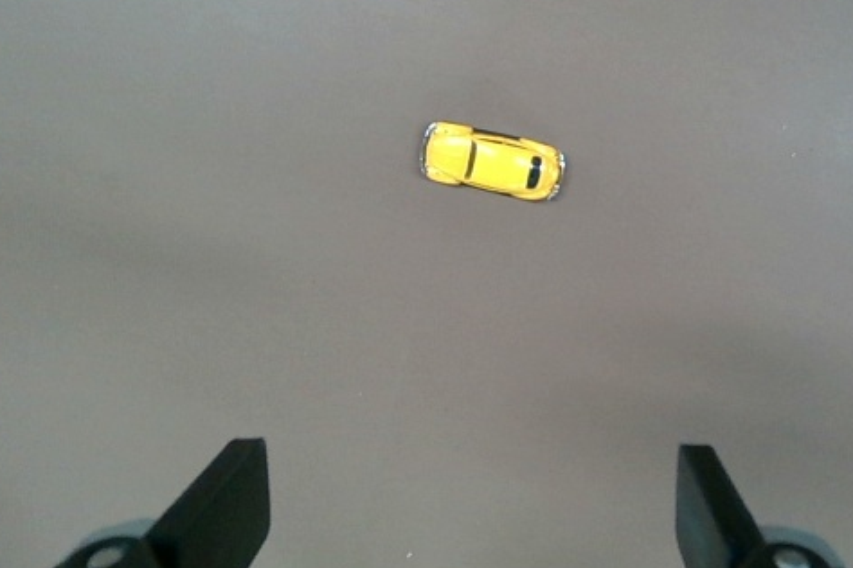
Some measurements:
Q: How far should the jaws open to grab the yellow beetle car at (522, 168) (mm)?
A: 45 millimetres
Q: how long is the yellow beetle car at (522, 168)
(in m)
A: 0.113 metres
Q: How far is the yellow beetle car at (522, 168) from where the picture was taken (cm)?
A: 53.7 centimetres
